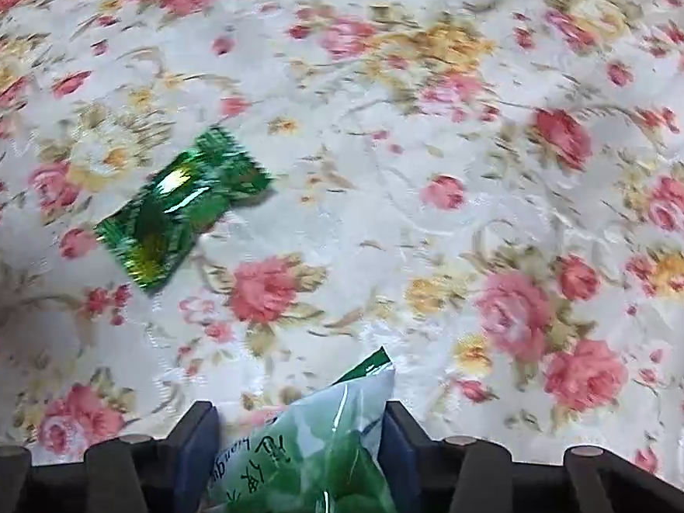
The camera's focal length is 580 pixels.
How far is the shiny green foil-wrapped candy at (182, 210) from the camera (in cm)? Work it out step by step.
Real span ≈ 5.7 cm
Edge pixels: (121, 264), (247, 153)
Apparent span = √((247 − 121)² + (264 − 153)²) = 168 px
Depth = focal length × real span / apparent span = 580 × 5.7 / 168 = 19.7 cm
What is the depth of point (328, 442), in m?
0.121
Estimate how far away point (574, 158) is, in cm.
19.5
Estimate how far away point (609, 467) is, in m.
0.080
